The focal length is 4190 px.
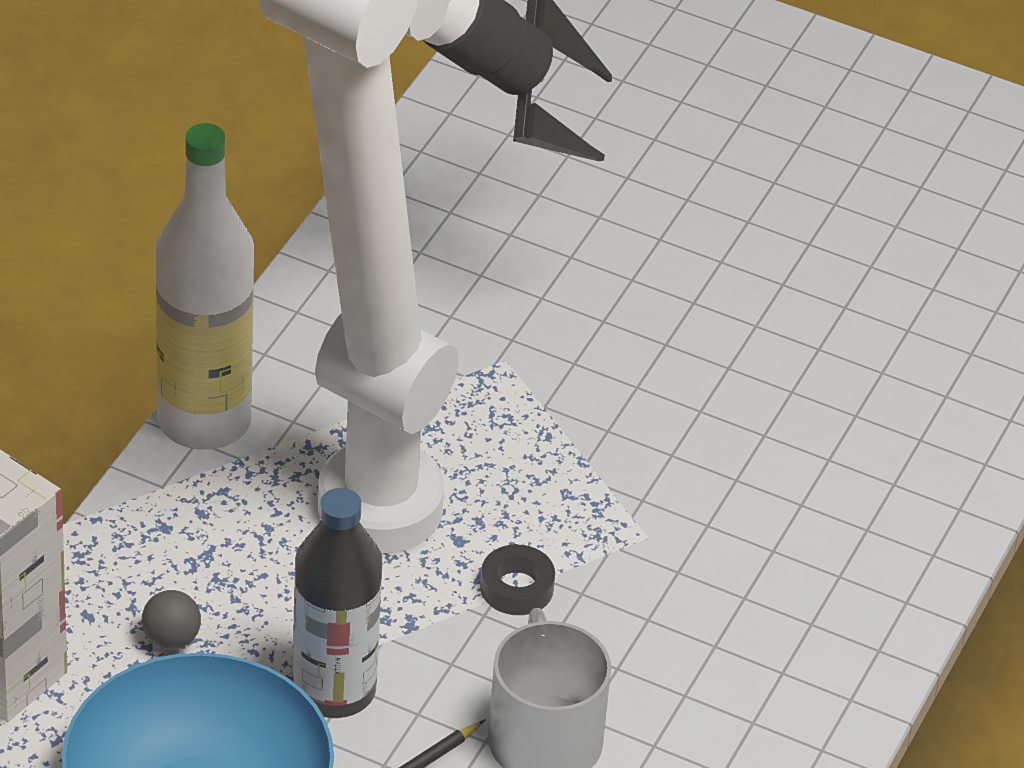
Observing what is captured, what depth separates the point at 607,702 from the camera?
10.198 ft

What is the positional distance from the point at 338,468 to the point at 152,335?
1093mm

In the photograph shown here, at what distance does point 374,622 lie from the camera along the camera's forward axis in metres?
3.10

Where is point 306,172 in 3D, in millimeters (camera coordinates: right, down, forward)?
(-223, -229, 4541)

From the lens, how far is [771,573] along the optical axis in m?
3.29

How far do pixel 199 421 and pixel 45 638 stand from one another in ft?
0.91

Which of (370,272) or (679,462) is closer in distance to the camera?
(370,272)

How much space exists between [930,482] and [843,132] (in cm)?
42.2

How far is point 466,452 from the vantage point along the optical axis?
3.36 metres

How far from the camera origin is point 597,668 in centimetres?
312.5

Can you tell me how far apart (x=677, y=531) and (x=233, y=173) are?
134.1cm

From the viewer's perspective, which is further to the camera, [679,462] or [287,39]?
[287,39]

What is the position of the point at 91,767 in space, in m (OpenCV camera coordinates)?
(-0.309, 0.282, 3.081)

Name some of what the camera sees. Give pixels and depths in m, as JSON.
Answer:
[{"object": "bottle", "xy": [337, 609], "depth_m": 3.069}]

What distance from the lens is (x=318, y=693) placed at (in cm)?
313.8

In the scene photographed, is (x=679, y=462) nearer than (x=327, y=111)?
No

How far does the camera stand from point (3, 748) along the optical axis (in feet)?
10.23

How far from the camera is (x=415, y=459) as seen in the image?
3.25 m
